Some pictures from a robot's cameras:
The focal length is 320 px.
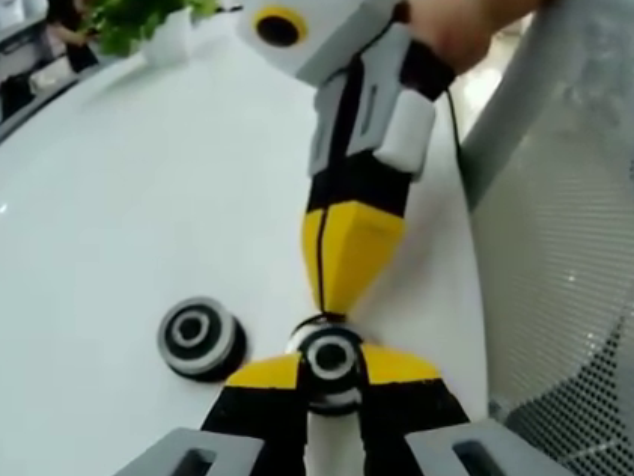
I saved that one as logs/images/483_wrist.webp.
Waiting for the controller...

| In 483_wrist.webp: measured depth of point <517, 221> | 19 cm |
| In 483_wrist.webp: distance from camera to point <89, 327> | 17 cm |
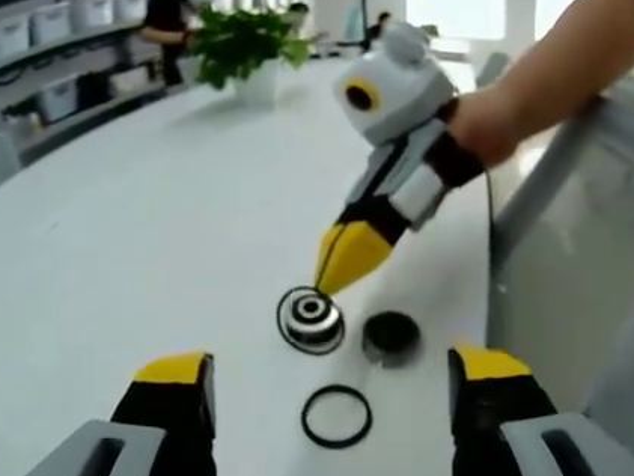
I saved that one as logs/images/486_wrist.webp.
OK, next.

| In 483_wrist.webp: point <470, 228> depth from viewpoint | 19 cm |
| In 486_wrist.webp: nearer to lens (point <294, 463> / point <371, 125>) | point <294, 463> |
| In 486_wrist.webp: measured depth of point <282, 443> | 17 cm |
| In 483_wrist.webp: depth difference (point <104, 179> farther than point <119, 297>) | 11 cm |
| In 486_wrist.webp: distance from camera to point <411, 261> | 30 cm |
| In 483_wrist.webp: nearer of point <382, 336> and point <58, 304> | point <382, 336> |
